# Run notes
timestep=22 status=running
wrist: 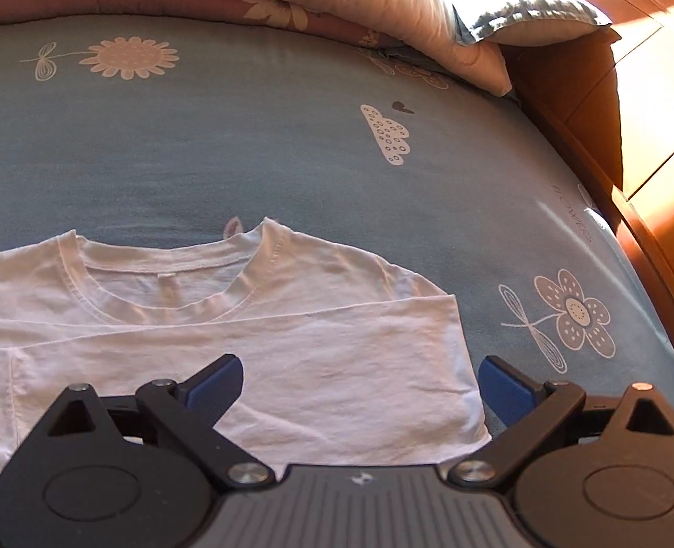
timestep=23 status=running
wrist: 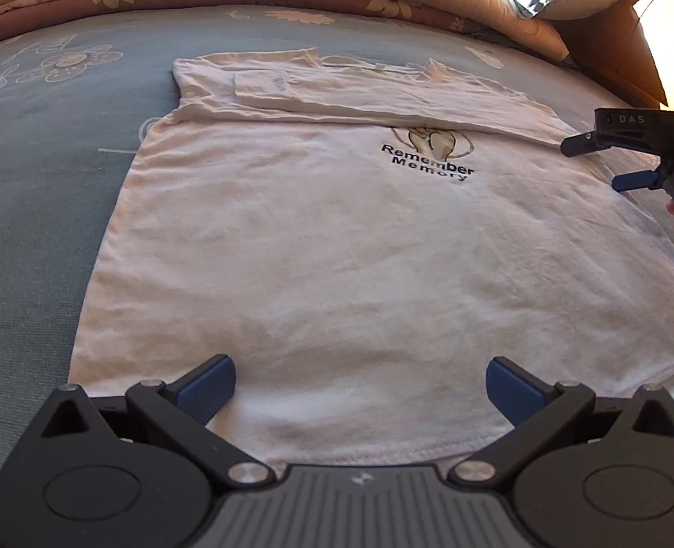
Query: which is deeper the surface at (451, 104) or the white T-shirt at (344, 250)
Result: the surface at (451, 104)
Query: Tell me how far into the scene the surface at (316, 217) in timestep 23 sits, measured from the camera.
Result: around 0.220 m
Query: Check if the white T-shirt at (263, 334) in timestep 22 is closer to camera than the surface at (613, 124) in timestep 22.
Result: yep
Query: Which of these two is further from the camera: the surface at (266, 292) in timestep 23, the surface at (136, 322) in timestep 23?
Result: the surface at (266, 292) in timestep 23
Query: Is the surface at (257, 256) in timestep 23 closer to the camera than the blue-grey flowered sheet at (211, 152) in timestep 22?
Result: yep
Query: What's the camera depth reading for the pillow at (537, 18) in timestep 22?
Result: around 0.610 m
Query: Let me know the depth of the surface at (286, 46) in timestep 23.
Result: around 0.478 m
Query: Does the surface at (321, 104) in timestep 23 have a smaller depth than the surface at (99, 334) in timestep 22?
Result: nope
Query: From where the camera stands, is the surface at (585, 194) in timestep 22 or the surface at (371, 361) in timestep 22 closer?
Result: the surface at (371, 361) in timestep 22
